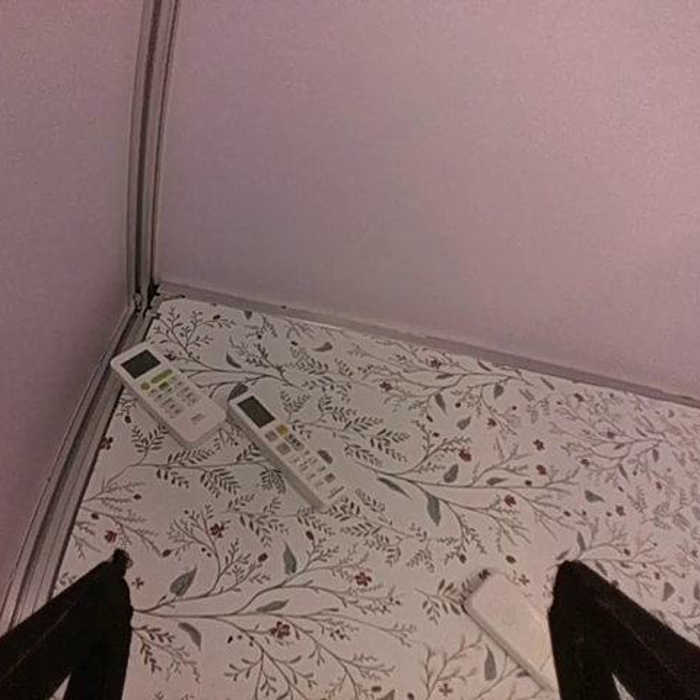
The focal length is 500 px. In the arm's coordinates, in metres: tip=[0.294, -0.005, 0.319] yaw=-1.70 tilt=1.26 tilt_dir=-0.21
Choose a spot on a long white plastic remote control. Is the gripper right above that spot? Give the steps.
Long white plastic remote control: at (159, 385)
Spot straight below the gripper: below the picture
Offset right in the picture ≈ -0.113 m
Offset up in the picture ≈ 0.293 m
Picture right, in the arm's axes = (cos(yaw), sin(yaw)) = (cos(-1.70), sin(-1.70)) = (-0.129, -0.992)
Picture up, in the arm's axes = (-sin(yaw), cos(yaw)) = (0.992, -0.129)
Move = offset right · picture right + offset up · picture up = -0.113 · (-0.129, -0.992) + 0.293 · (0.992, -0.129) = (0.305, 0.074) m
Goal = tip + move = (0.294, -0.005) + (0.305, 0.074) = (0.599, 0.069) m
Distance to move = √(0.305² + 0.074²) = 0.314 m
Lined up (within 0.02 m)? 0.314 ≥ 0.02, so no
